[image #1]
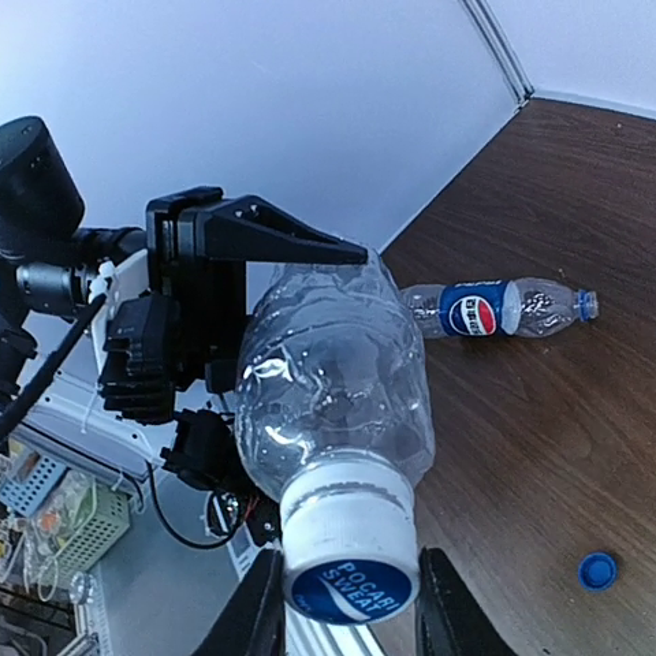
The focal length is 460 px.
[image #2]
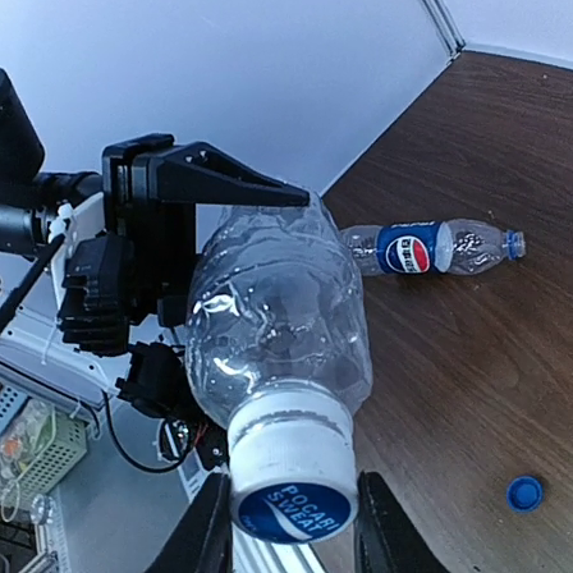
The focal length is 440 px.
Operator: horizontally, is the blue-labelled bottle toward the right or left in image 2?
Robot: Right
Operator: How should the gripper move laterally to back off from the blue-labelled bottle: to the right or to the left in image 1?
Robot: Left
